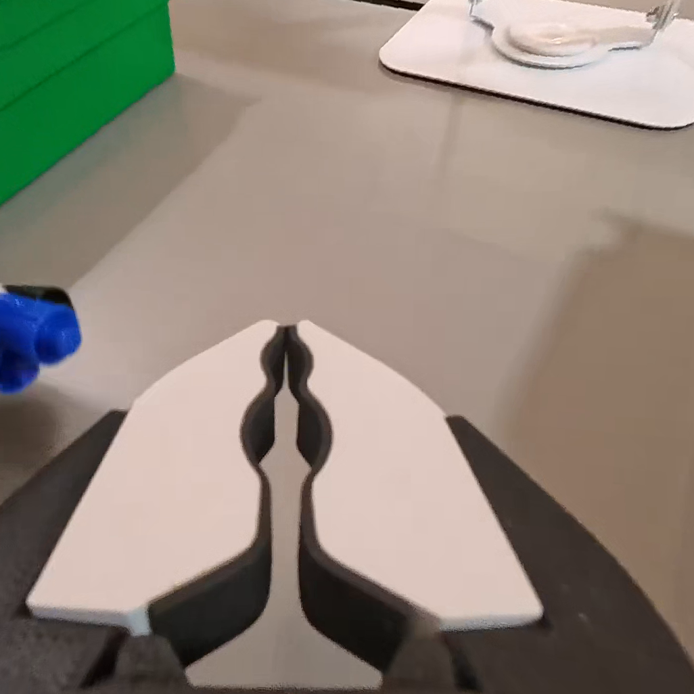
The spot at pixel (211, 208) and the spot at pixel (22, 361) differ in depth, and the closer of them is the spot at pixel (22, 361).
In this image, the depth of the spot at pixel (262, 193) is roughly 33.1 centimeters.
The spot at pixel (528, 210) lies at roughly 32.8 centimeters from the camera.
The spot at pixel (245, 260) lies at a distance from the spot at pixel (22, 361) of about 14.9 centimeters.
